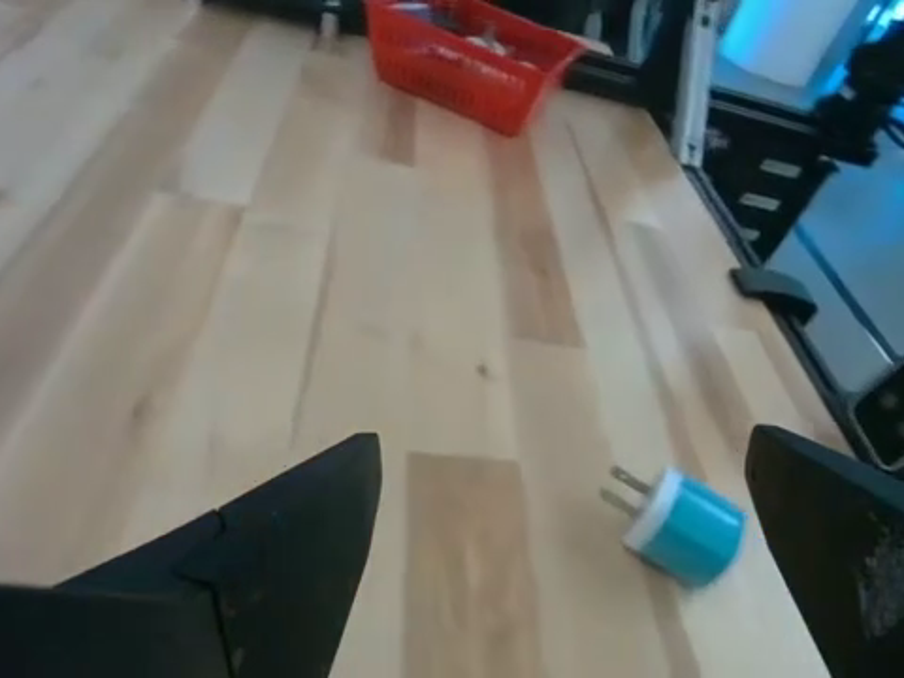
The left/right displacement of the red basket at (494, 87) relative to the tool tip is 2.8cm left.
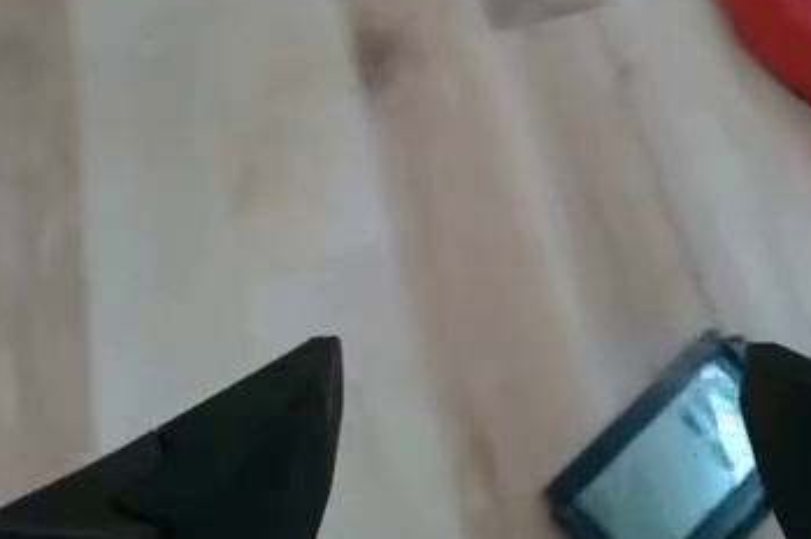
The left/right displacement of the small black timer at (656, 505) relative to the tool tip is 3.0cm right.
